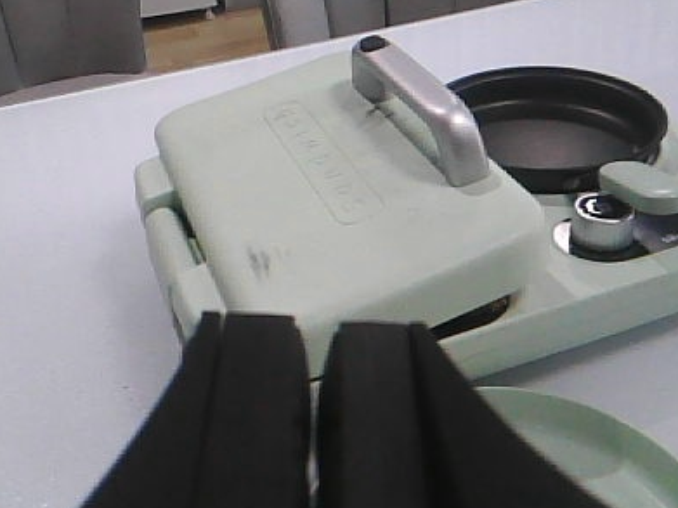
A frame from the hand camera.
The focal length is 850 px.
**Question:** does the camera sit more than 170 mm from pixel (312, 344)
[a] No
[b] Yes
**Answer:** [b] Yes

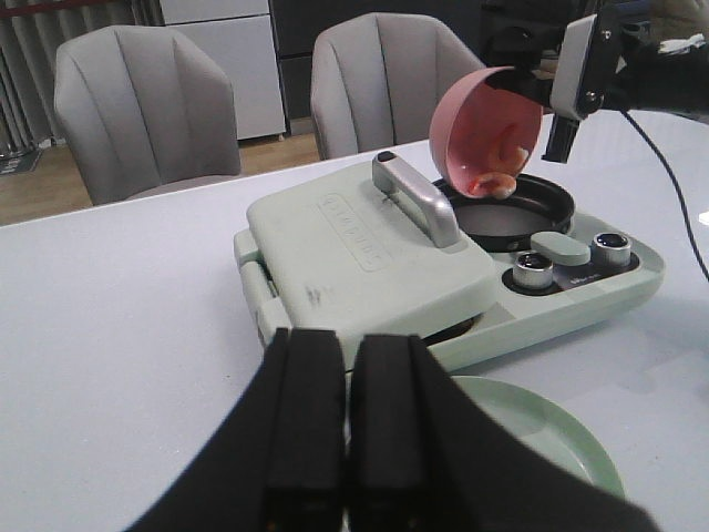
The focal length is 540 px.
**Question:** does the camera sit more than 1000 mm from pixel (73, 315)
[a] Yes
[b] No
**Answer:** [b] No

